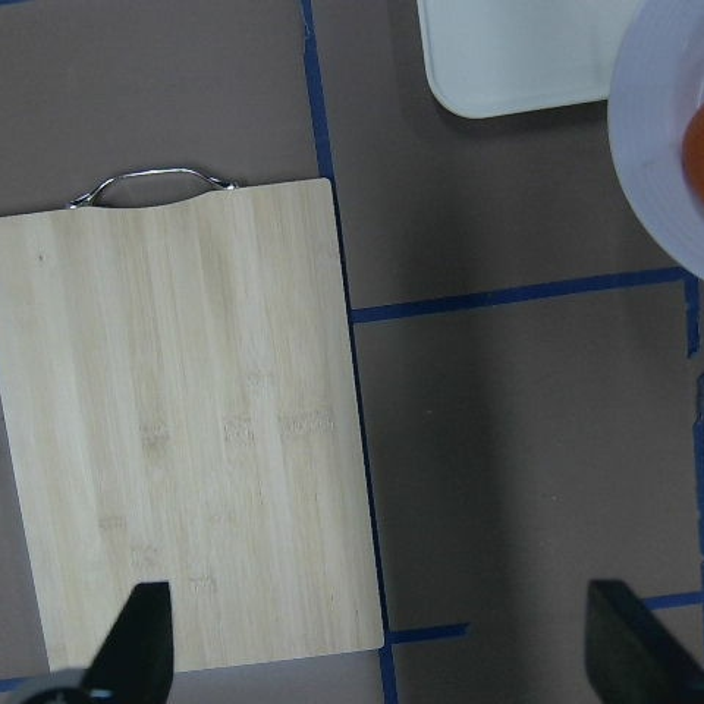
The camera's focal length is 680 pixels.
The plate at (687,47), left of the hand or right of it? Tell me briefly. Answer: Pretty sure it's right.
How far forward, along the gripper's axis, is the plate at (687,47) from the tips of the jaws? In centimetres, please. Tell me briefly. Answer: 24.8 centimeters ahead.
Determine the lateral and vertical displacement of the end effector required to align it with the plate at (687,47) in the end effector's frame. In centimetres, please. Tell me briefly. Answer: You'd move 19.2 centimeters right and 20.4 centimeters up.
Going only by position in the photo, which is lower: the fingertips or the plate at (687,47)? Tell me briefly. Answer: The fingertips are lower in the photo.
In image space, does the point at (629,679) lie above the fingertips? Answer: No.
